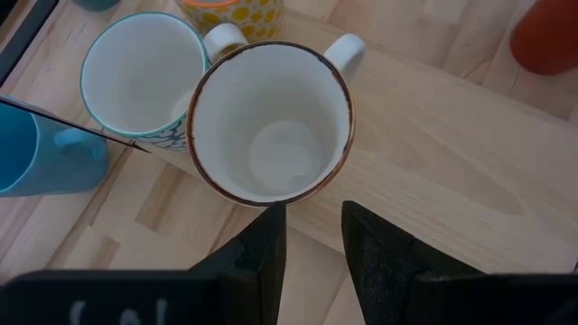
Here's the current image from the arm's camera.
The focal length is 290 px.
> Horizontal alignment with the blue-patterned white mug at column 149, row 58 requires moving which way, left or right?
left
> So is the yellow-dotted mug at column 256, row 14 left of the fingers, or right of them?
left
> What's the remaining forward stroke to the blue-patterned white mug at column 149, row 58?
13.5 cm
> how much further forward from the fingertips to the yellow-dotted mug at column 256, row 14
13.1 cm
